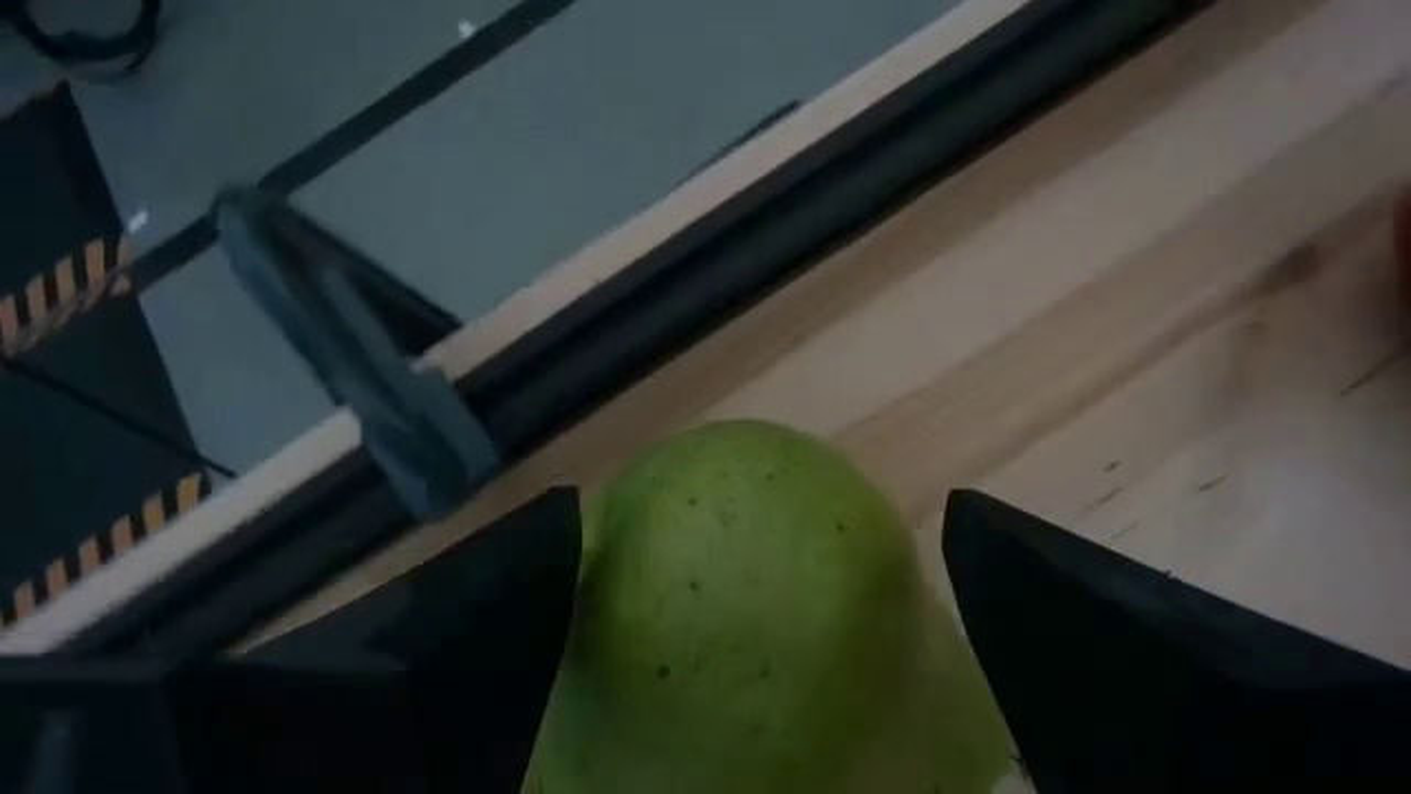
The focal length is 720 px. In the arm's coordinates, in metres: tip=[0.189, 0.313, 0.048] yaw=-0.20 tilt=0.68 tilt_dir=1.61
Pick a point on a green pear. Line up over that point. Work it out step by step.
Green pear: at (739, 596)
Where the gripper would land: (777, 529)
Error right in the image ~ -0.004 m
Error up in the image ~ -0.010 m
Image right, in the arm's axes = (cos(yaw), sin(yaw)) = (cos(-0.20), sin(-0.20)) = (0.980, -0.199)
Image up, in the arm's axes = (-sin(yaw), cos(yaw)) = (0.199, 0.980)
Move = error right * image right + error up * image up = -0.004 * (0.980, -0.199) + (-0.010) * (0.199, 0.980) = (-0.006, -0.009) m
Goal = tip + move = (0.189, 0.313) + (-0.006, -0.009) = (0.183, 0.304) m
Distance to move = sqrt((-0.006)**2 + (-0.009)**2) = 0.011 m
Already lined up (within 0.02 m)? 0.011 < 0.02, so yes
